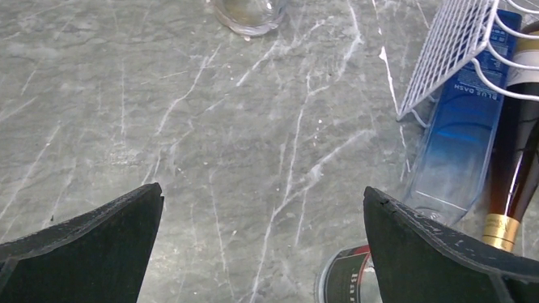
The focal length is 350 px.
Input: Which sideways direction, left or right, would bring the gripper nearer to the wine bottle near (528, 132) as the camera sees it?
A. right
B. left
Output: A. right
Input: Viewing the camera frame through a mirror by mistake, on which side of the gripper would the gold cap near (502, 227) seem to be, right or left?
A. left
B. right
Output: A. left
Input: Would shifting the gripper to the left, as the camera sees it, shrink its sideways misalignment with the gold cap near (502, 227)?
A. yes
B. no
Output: B. no
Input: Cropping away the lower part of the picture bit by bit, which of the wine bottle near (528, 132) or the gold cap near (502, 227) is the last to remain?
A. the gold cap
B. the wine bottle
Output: B. the wine bottle
